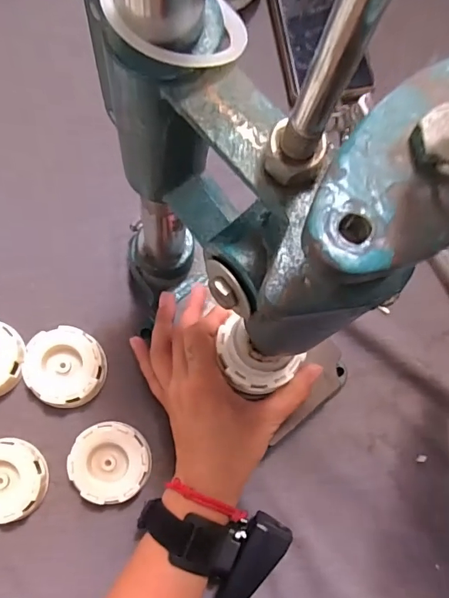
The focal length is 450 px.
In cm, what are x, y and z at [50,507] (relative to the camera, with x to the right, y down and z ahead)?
(-13.7, 16.5, 32.2)

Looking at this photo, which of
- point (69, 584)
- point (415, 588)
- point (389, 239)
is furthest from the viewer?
point (415, 588)

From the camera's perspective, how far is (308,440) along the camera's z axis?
14.22 inches

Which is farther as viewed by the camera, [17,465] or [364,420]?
[364,420]

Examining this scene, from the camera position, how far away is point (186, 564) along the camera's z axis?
0.26m

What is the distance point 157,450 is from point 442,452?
23.6cm

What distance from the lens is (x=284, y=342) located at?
239 mm

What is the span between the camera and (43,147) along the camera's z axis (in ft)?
1.47

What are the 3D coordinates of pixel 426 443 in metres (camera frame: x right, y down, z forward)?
(0.167, 0.123, 0.371)

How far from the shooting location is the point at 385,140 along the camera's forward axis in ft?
0.38

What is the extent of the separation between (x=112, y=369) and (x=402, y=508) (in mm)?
264

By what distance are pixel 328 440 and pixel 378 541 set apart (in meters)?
0.09

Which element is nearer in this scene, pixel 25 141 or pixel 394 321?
pixel 394 321

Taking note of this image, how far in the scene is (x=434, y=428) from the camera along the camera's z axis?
0.37m

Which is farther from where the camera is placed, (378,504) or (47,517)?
(378,504)

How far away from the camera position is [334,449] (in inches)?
14.17

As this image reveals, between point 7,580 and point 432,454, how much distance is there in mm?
354

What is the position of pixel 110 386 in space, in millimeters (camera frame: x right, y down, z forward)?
(-94, 75, 358)

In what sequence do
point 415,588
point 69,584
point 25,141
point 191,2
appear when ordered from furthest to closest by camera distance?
point 25,141 > point 415,588 > point 69,584 > point 191,2

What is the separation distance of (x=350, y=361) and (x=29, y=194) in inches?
12.70

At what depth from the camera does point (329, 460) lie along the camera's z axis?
35.7cm

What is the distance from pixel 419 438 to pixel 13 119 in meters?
0.46

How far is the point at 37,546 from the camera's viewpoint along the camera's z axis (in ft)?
1.01
